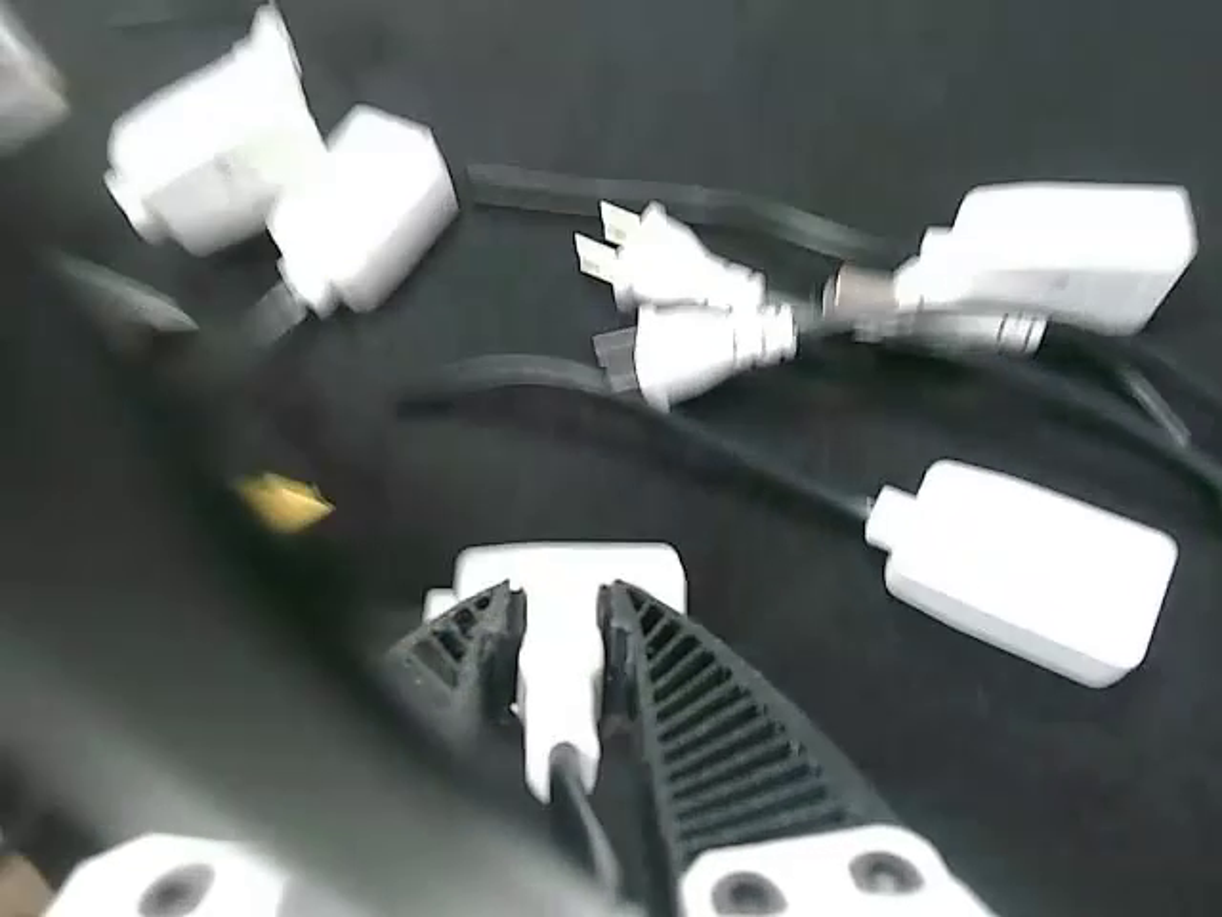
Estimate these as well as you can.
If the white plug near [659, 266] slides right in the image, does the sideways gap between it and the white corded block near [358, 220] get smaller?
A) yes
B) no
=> B
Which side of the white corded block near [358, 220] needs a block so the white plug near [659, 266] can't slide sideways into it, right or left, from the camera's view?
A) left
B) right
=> B
